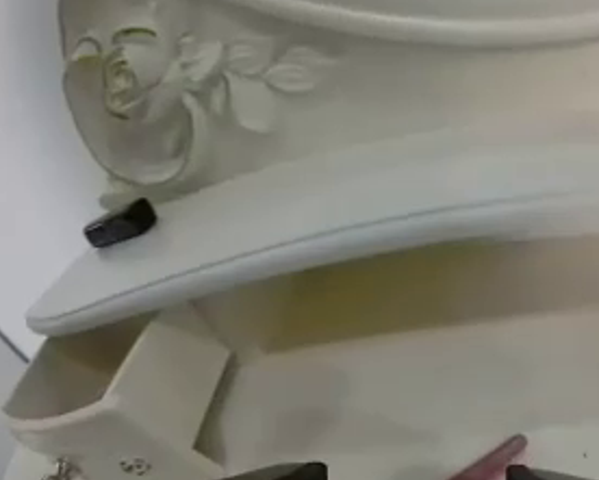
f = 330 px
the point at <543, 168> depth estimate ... 4.3 inches
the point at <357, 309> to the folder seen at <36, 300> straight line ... not in view
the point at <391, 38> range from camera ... 6.8 inches
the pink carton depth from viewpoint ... can't see any pink carton
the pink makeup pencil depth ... 3.9 inches
